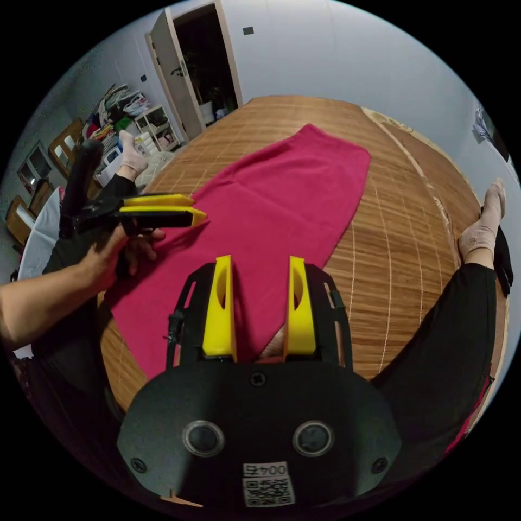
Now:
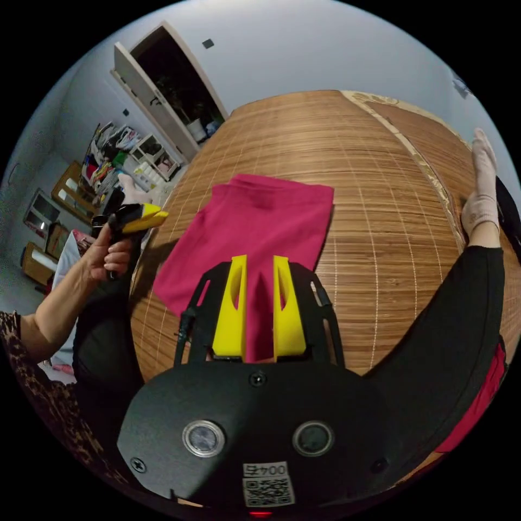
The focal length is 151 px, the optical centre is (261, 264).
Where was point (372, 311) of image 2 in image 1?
[385, 303]
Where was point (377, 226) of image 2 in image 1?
[390, 225]
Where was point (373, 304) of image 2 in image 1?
[386, 297]
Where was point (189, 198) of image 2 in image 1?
[194, 164]
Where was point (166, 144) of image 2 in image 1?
[173, 118]
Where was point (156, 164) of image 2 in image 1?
[157, 137]
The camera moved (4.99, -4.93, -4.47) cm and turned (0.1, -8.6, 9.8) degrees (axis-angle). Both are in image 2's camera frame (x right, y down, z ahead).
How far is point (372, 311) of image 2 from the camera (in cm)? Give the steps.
Same point in image 1: (385, 303)
Lens distortion: too large to triangulate
Depth by eye ~ 19.9 cm
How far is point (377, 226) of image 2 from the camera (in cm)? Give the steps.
Same point in image 1: (390, 225)
Lens distortion: too large to triangulate
Depth by eye ~ 23.7 cm
